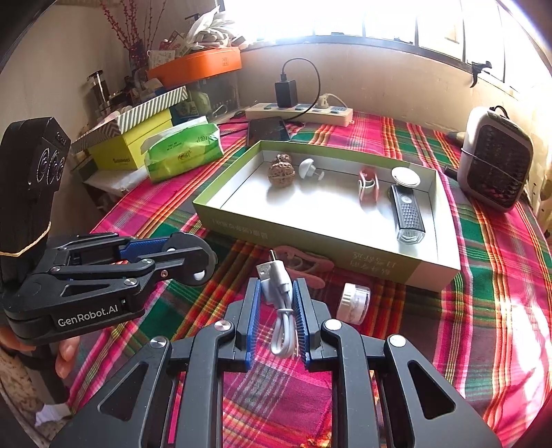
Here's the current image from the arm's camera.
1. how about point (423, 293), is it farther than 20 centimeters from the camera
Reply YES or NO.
NO
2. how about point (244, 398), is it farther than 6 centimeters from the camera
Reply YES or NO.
YES
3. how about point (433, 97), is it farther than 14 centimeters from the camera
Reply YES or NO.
YES
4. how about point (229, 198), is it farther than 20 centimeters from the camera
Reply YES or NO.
YES
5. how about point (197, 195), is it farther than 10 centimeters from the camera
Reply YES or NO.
YES
